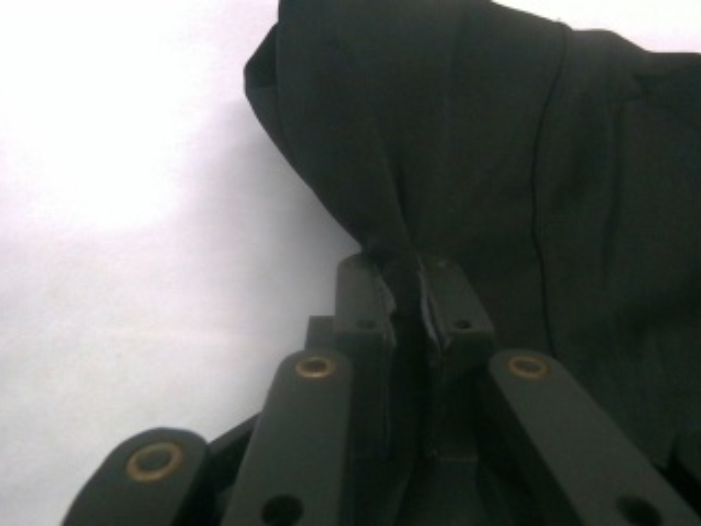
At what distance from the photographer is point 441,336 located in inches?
3.17

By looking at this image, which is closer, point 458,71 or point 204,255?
point 204,255

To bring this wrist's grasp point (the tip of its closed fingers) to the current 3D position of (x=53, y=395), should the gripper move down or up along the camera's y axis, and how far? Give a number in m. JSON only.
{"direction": "down", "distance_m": 0.026}

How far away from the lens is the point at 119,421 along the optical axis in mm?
124

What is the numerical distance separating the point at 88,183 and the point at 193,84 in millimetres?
45

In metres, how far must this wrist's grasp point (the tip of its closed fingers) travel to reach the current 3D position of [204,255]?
0.059

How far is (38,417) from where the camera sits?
0.390 ft

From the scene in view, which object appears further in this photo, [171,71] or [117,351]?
[171,71]

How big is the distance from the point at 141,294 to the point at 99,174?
37 mm

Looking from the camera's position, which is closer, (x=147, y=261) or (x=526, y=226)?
(x=147, y=261)

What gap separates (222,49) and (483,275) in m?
0.119

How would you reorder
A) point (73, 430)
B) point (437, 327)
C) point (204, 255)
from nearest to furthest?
point (437, 327) < point (73, 430) < point (204, 255)

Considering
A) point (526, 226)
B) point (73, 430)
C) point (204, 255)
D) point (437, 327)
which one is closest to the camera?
point (437, 327)

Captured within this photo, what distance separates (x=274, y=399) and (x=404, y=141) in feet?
0.394

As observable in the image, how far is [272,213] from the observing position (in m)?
0.150

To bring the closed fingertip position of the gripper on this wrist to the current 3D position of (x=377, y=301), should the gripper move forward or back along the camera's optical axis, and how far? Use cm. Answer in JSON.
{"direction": "back", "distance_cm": 2.1}

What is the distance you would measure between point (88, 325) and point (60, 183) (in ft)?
0.136

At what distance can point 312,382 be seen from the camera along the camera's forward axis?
6.9 cm

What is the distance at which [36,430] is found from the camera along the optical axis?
118 mm

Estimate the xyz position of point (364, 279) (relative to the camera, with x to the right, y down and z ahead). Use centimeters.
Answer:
(0.3, 0.4, 11.0)

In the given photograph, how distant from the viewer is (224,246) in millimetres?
143

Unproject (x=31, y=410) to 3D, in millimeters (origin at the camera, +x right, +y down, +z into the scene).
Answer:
(-80, 37, 119)

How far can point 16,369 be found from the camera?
0.120 metres

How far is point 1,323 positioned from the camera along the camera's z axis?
121 mm

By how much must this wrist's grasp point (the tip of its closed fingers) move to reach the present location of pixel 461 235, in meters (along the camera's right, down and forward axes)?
(0.031, -0.018, 0.061)

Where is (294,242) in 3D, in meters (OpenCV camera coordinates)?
(-0.017, -0.007, 0.150)
